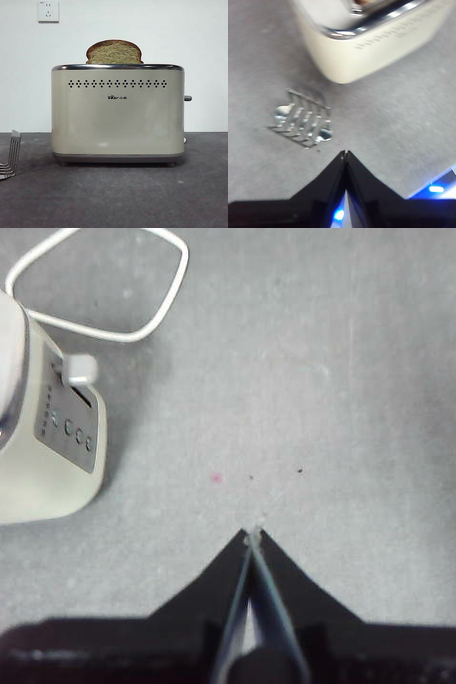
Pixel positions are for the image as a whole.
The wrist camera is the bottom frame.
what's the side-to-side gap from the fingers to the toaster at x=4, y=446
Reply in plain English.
Taken left-right from the claw, the toaster at x=4, y=446 is located 17.0cm left.
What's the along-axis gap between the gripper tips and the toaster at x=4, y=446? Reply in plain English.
The forward offset of the toaster at x=4, y=446 from the gripper's fingertips along the tool axis is 15.6cm.
